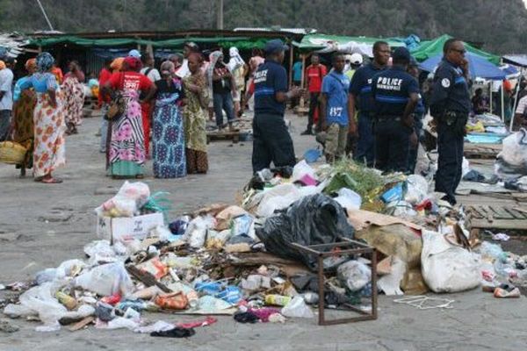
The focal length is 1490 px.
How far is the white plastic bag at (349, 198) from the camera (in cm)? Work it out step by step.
Edges: (334, 198), (361, 198)
Real size ≈ 23.7 cm
Size in pixels = 361 − 334 = 27 px
Distance = focal length × real size / size in pixels = 1490 × 23.7 / 27 = 1307.9 cm
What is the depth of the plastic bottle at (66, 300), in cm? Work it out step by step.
Edges: (57, 291), (75, 307)
Real size ≈ 17.0 cm
Size in pixels = √((75 − 57)² + (307 − 291)²) = 24 px
Distance = focal length × real size / size in pixels = 1490 × 17.0 / 24 = 1055.4 cm
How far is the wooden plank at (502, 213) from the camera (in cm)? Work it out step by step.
Edges: (489, 206), (515, 218)
Real size ≈ 30.9 cm
Size in pixels = √((515 − 489)² + (218 − 206)²) = 29 px
Distance = focal length × real size / size in pixels = 1490 × 30.9 / 29 = 1587.6 cm
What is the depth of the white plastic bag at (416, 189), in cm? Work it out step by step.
Edges: (414, 174), (414, 205)
Real size ≈ 30.0 cm
Size in pixels = 205 − 174 = 31 px
Distance = focal length × real size / size in pixels = 1490 × 30.0 / 31 = 1441.9 cm
